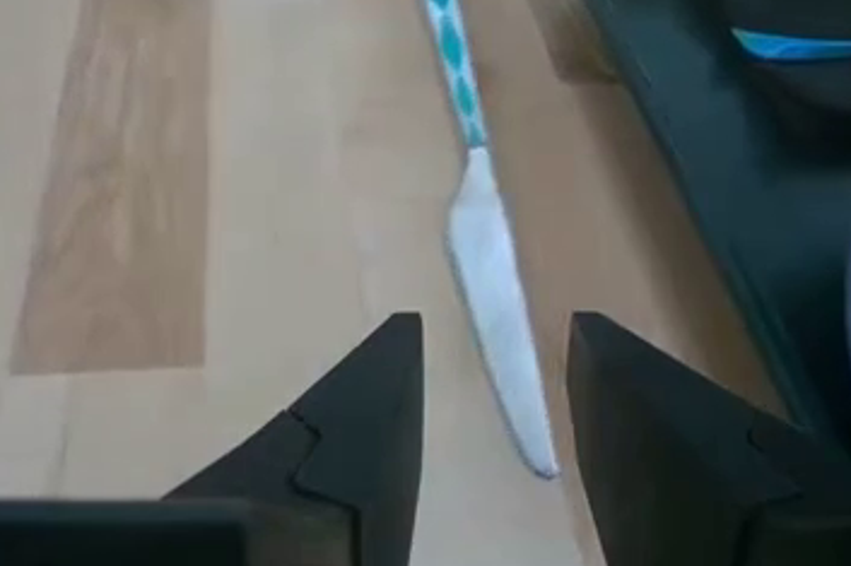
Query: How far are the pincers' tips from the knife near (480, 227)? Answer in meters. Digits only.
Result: 0.134
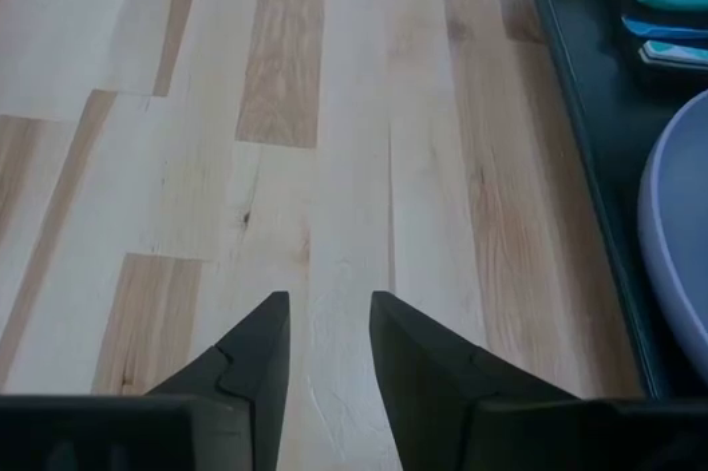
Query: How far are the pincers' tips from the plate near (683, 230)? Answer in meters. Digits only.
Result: 0.233
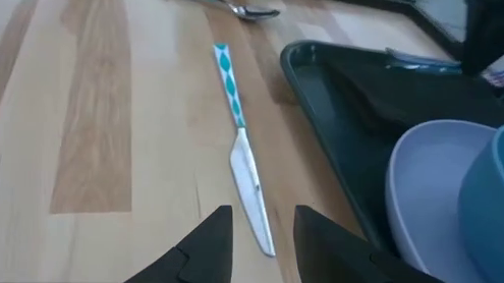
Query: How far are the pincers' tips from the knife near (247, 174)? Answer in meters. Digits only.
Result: 0.136
